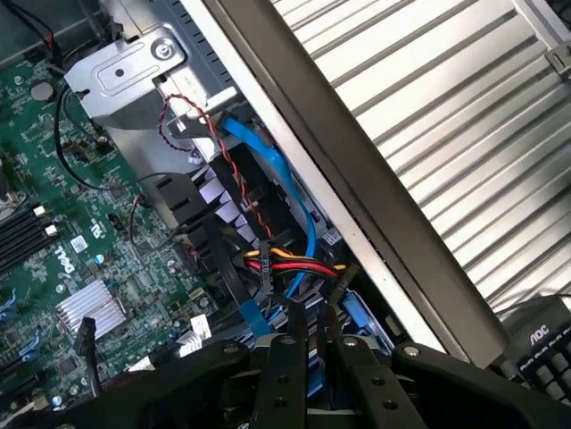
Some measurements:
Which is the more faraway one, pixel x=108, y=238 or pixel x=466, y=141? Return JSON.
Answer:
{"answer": "pixel x=466, y=141"}
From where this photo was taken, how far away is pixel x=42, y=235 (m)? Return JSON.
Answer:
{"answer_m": 0.318}
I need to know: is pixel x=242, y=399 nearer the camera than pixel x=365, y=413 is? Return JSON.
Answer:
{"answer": false}
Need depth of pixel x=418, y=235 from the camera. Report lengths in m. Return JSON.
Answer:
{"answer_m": 0.188}
